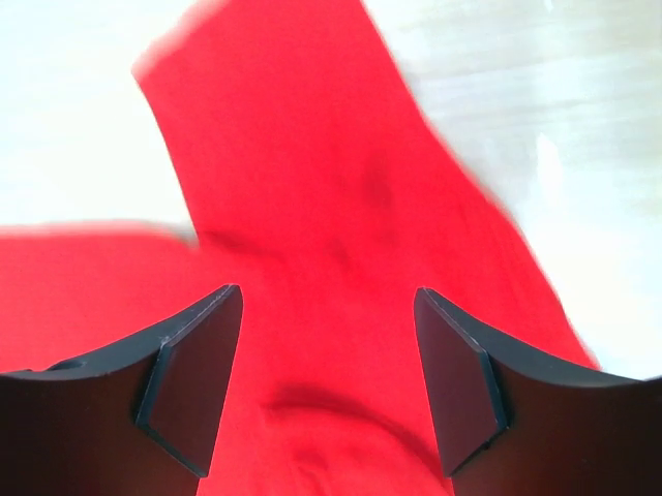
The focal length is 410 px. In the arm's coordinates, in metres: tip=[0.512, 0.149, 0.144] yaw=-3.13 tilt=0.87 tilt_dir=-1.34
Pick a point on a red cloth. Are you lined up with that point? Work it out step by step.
Red cloth: pixel (332, 206)
Spot straight below the gripper: (373, 269)
Gap right in the picture ~ -0.029 m
Gap up in the picture ~ 0.042 m
Picture right, in the arm's axes = (cos(yaw), sin(yaw)) = (cos(-3.13), sin(-3.13)) = (-1.000, -0.012)
Picture up, in the arm's axes = (-sin(yaw), cos(yaw)) = (0.012, -1.000)
Move = gap right * picture right + gap up * picture up = -0.029 * (-1.000, -0.012) + 0.042 * (0.012, -1.000) = (0.030, -0.042) m
Target = tip + move = (0.512, 0.149) + (0.030, -0.042) = (0.542, 0.107) m
Distance to move = sqrt(0.030**2 + (-0.042)**2) = 0.052 m
Lined up (within 0.02 m)? 0.052 >= 0.02, so no
